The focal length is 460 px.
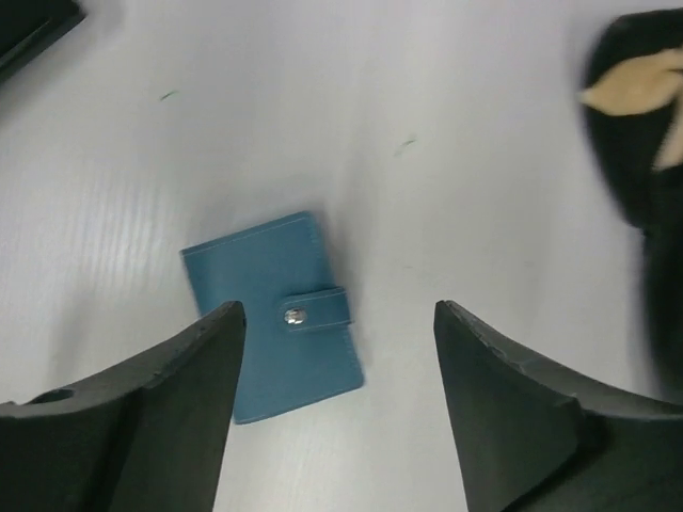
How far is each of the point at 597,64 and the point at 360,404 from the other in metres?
0.24

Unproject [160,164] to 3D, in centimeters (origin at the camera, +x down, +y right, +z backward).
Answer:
(-5.1, -10.1, -25.7)

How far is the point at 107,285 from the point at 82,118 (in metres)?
0.09

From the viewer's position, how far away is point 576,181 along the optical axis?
28.6 cm

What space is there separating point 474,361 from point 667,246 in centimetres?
23.3

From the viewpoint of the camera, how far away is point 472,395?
4.28 inches

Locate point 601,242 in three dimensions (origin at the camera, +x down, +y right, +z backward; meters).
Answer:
(-0.008, 0.165, -0.291)

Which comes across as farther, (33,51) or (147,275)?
(147,275)

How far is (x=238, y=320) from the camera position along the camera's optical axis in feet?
0.46

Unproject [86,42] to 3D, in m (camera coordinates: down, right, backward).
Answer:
(-0.116, -0.138, -0.248)

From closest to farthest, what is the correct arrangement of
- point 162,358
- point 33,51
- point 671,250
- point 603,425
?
point 603,425 < point 162,358 < point 33,51 < point 671,250

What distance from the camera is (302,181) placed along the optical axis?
10.50 inches

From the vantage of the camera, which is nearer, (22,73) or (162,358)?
(162,358)

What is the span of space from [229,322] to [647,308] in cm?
27.3

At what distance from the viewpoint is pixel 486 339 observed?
4.24 inches

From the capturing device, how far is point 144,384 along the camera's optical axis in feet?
0.26

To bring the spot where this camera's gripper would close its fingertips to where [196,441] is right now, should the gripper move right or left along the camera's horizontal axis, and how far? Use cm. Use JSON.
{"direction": "left", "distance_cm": 3.1}

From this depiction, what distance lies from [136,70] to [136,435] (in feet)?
0.77

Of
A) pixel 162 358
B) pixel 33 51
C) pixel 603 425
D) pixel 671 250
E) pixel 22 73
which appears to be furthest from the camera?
pixel 671 250

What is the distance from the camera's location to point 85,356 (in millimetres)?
259

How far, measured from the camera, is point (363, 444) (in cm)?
28.2

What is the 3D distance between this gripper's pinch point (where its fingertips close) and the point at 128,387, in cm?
7.9

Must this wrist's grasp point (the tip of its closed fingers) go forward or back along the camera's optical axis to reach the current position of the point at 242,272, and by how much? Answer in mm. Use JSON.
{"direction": "forward", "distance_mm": 100}

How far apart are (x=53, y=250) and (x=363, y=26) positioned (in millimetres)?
215

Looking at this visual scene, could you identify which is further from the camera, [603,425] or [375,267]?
[375,267]

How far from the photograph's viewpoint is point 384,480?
28.6 centimetres

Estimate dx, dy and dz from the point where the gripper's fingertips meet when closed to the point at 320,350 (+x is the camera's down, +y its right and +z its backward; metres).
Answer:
(0.035, -0.010, -0.107)
